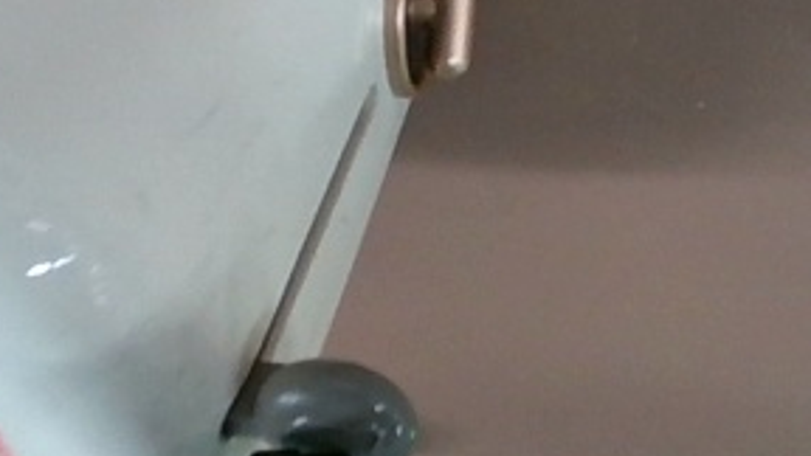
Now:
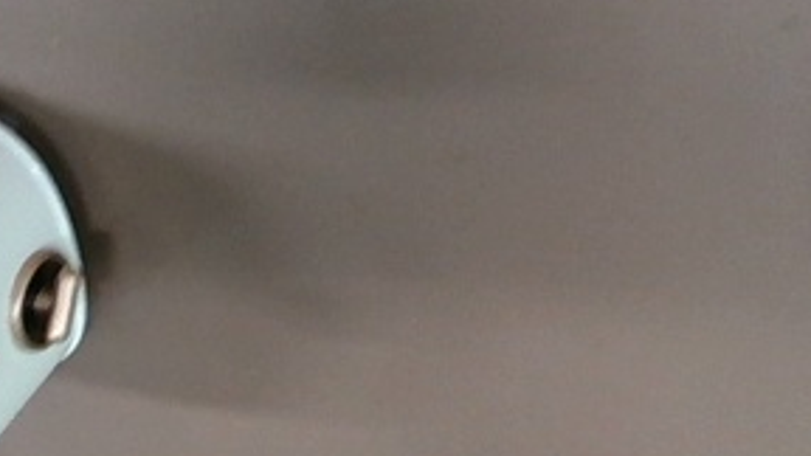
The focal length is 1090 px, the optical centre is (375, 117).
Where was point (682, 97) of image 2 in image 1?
out of view
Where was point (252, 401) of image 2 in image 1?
[691, 154]
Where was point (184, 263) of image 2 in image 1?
out of view
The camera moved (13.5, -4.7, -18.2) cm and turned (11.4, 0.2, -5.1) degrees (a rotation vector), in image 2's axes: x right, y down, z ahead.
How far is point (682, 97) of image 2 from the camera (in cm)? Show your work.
Match in image 1: out of view, so can't triangulate
Depth by eye ≈ 33.4 cm
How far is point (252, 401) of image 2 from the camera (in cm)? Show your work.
Match in image 1: (691, 154)
Lens distortion: small
With the camera's turn undone = (691, 154) rotated by (-11.4, -0.2, 5.1) degrees = (682, 404)
Shift in x = 682 - 252 = 430 px
Pixels from centre = 682 - 375 = 307 px
Depth = (focal length * move right - pixels from centre * move ahead) / shift = (1090 * 13.5 - 307 * (-18.2)) / 430 = (14715 - (-5587.4)) / 430 = 20302.4 / 430 = 47.2 cm
